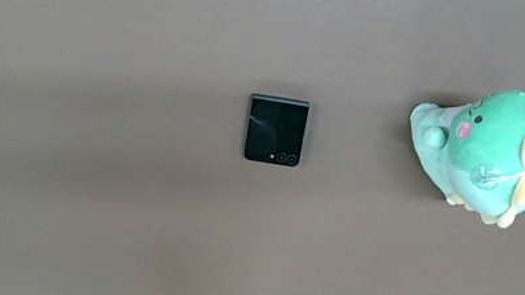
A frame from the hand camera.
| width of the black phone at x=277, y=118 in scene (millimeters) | 69 |
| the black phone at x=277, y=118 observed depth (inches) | 24.9 |
